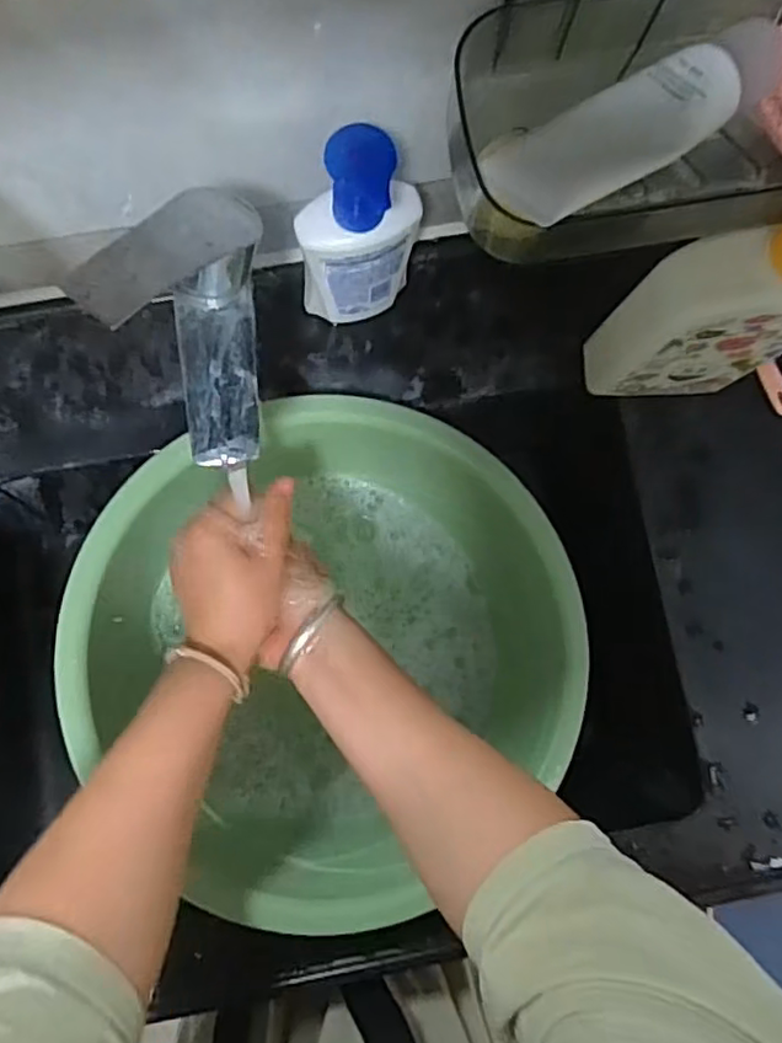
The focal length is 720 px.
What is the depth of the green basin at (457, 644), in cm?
51.2
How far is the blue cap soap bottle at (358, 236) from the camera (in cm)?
43.5
